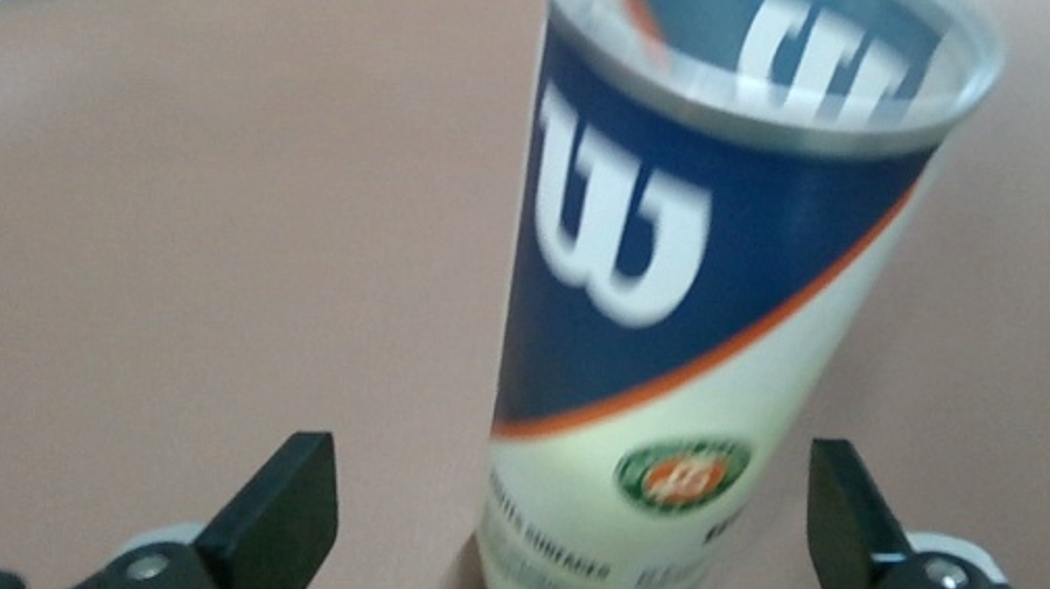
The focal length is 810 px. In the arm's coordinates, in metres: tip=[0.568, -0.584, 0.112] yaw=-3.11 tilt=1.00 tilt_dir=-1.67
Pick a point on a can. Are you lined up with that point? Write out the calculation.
Can: at (710, 239)
Where the gripper would land if lowered vertically: (574, 489)
Offset right in the image ≈ 0.010 m
Offset up in the image ≈ 0.001 m
Image right, in the arm's axes = (cos(yaw), sin(yaw)) = (cos(-3.11), sin(-3.11)) = (-1.000, -0.032)
Image up, in the arm's axes = (-sin(yaw), cos(yaw)) = (0.032, -1.000)
Move = offset right × image right + offset up × image up = 0.010 × (-1.000, -0.032) + 0.001 × (0.032, -1.000) = (-0.010, -0.001) m
Goal = tip + move = (0.568, -0.584) + (-0.010, -0.001) = (0.558, -0.585) m
Length of the move = √((-0.010)² + (-0.001)²) = 0.010 m
Lined up (within 0.02 m)? 0.010 < 0.02, so yes
